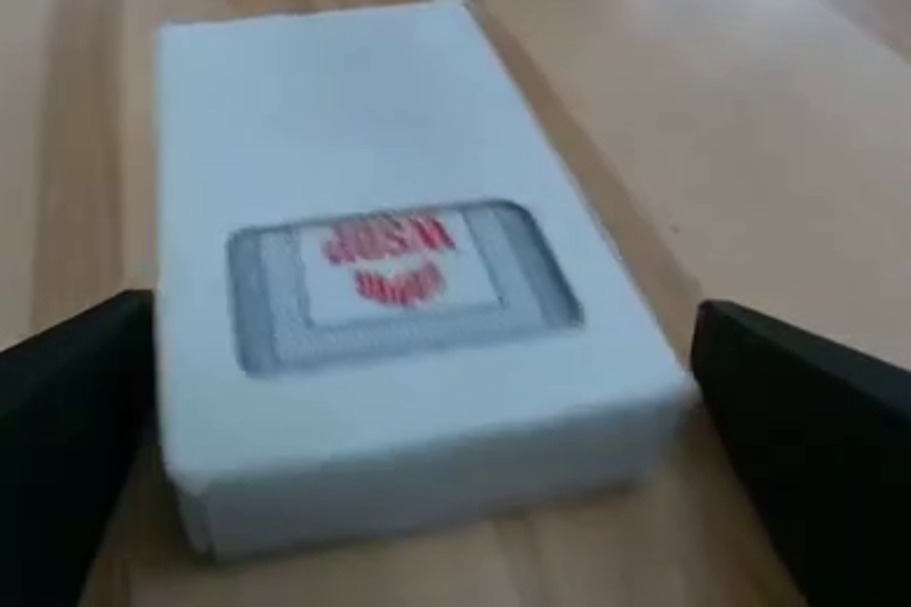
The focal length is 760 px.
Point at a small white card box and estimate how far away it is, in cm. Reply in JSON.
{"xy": [393, 356], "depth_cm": 8.8}
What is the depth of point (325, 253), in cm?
9.9
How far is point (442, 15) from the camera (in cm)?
14.7
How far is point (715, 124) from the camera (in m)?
0.153
